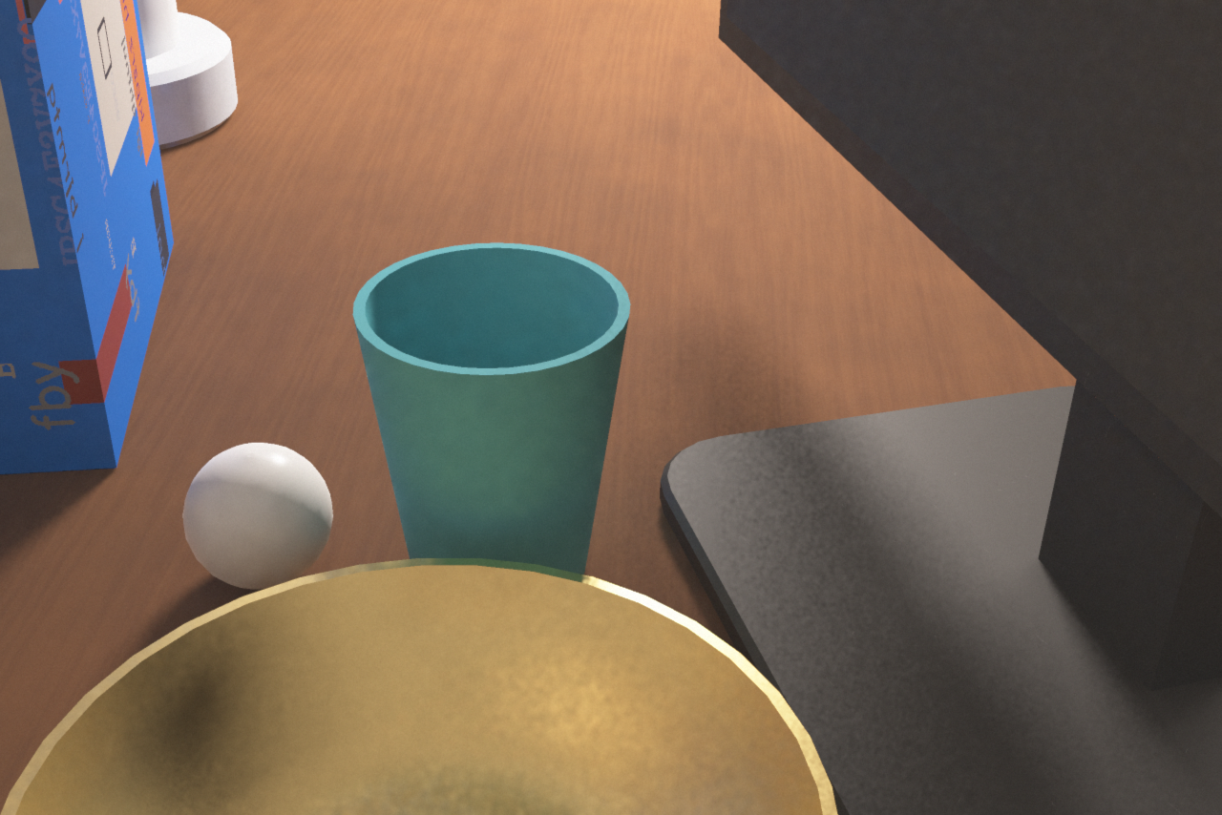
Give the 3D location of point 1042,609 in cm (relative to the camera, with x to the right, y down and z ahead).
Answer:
(11.4, 5.4, 40.0)

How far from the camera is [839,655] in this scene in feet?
1.257

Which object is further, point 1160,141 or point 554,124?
point 554,124

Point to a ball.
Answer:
(258, 515)

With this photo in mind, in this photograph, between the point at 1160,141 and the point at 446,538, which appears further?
the point at 446,538

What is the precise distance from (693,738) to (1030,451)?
0.174 meters

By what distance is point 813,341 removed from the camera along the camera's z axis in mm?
540

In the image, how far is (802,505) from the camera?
0.438 metres

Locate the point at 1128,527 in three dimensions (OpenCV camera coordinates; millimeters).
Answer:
(128, 30, 373)

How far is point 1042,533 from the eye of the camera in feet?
1.405

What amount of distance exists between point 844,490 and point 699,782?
0.132 metres

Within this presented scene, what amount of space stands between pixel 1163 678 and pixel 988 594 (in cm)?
5.1

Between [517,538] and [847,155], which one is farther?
[847,155]

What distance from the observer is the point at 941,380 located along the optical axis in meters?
0.518

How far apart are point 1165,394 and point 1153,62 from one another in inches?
2.85

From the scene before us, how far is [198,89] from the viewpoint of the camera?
26.51 inches

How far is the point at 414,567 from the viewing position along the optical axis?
37.1 cm

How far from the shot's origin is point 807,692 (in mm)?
371
